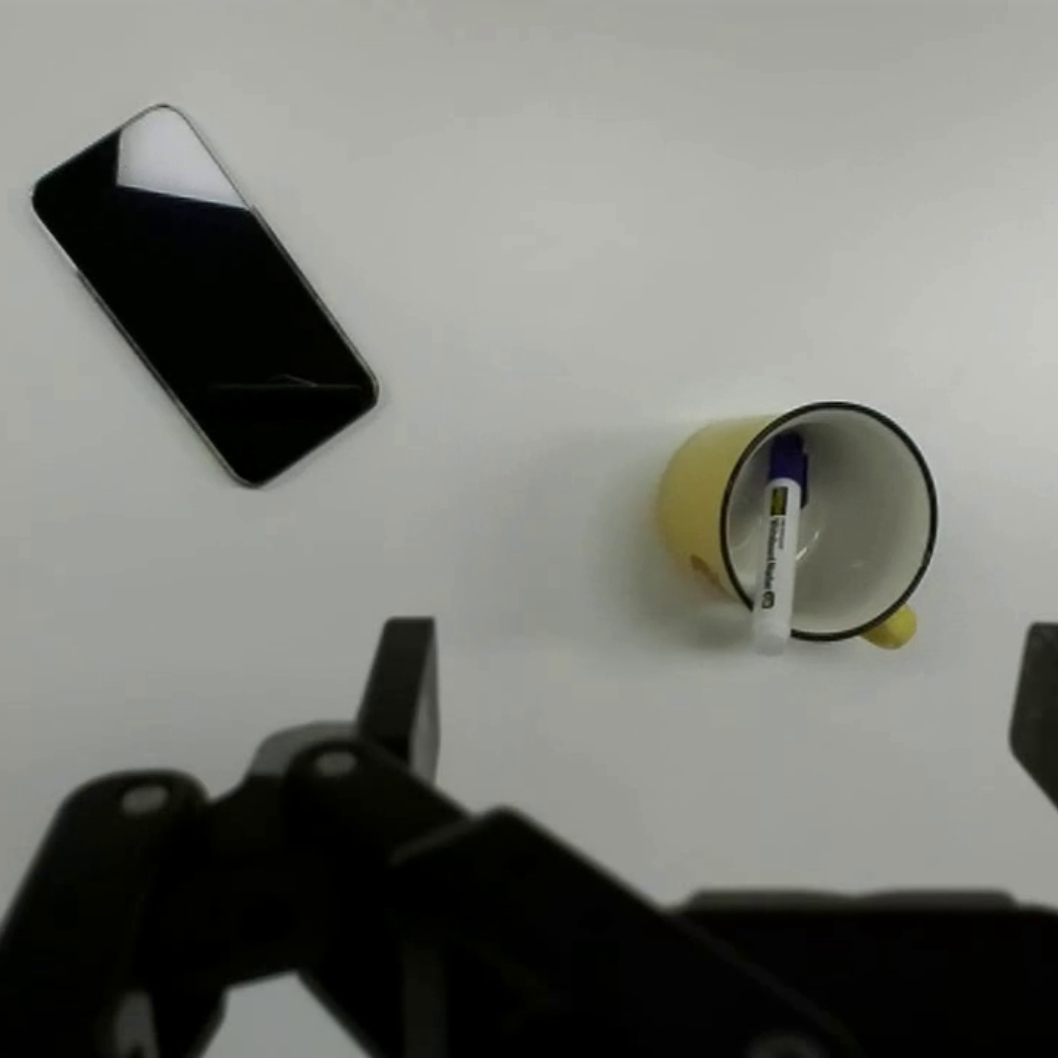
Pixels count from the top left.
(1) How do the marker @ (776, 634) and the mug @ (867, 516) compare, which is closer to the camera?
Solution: The marker
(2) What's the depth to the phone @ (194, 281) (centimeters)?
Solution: ~45 centimeters
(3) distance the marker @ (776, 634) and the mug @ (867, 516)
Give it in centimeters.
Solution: ~10 centimeters
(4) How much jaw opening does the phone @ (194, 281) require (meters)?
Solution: ~0.07 meters
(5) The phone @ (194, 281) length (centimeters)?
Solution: ~15 centimeters
